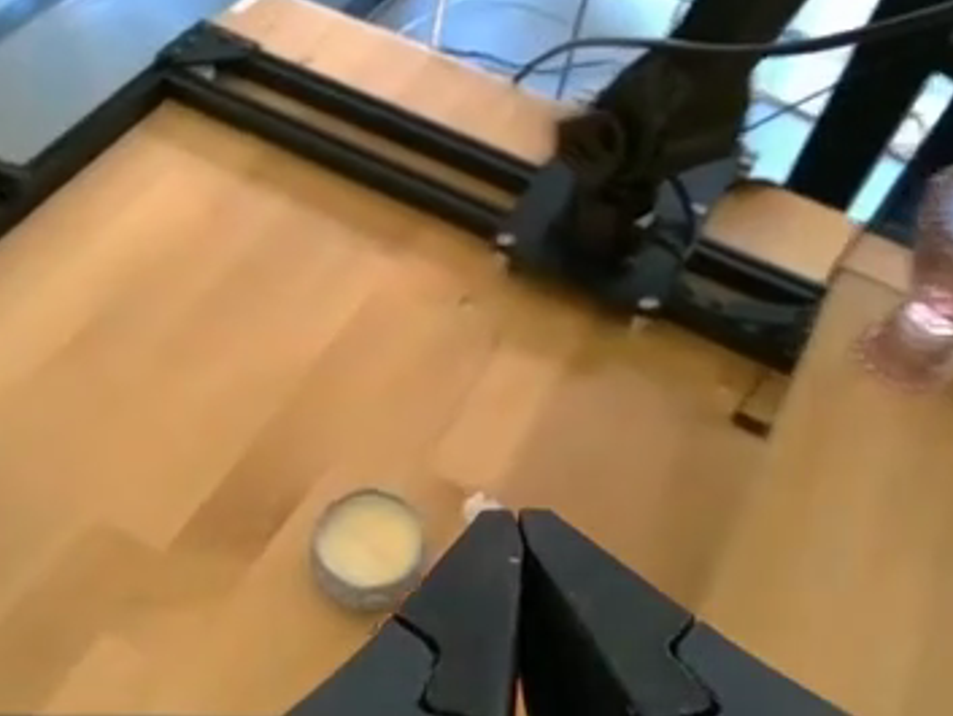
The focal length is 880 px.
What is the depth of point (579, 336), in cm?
59.5
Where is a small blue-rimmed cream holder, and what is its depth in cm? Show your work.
Pixel: (371, 536)
Endpoints: (368, 490), (368, 611)
Apparent size = 611 − 490 = 121 px
Real size ≈ 6.5 cm
Distance from the camera = focal length × real size ÷ apparent size = 880 × 6.5 ÷ 121 = 47.3 cm
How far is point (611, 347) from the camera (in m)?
0.593
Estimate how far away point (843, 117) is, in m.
0.835
